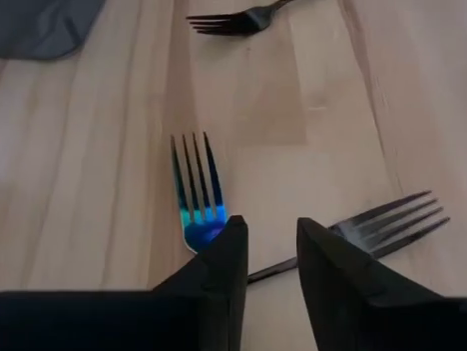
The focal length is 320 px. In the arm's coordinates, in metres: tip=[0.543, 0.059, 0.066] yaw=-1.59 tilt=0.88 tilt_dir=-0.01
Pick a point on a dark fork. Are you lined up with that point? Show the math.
Dark fork: pixel (379, 225)
Going straight down, the gripper lands at: (272, 281)
Gap right in the picture ≈ 0.059 m
Gap up in the picture ≈ 0.028 m
Picture right, in the arm's axes = (cos(yaw), sin(yaw)) = (cos(-1.59), sin(-1.59)) = (-0.019, -1.000)
Picture up, in the arm's axes = (-sin(yaw), cos(yaw)) = (1.000, -0.019)
Move = gap right × picture right + gap up × picture up = 0.059 × (-0.019, -1.000) + 0.028 × (1.000, -0.019) = (0.027, -0.060) m
New position = tip + move = (0.543, 0.059) + (0.027, -0.060) = (0.570, -0.001) m
Distance to move = √(0.027² + (-0.060)²) = 0.066 m
Lined up (within 0.02 m)? 0.066 ≥ 0.02, so no
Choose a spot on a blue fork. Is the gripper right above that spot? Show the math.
Blue fork: pixel (196, 191)
Going straight down, the gripper lands at: (272, 281)
Gap right in the picture ≈ -0.042 m
Gap up in the picture ≈ 0.049 m
Picture right, in the arm's axes = (cos(yaw), sin(yaw)) = (cos(-1.59), sin(-1.59)) = (-0.019, -1.000)
Picture up, in the arm's axes = (-sin(yaw), cos(yaw)) = (1.000, -0.019)
Move = gap right × picture right + gap up × picture up = -0.042 × (-0.019, -1.000) + 0.049 × (1.000, -0.019) = (0.050, 0.041) m
New position = tip + move = (0.543, 0.059) + (0.050, 0.041) = (0.593, 0.100) m
Distance to move = √(0.050² + 0.041²) = 0.065 m
Lined up (within 0.02 m)? 0.065 ≥ 0.02, so no
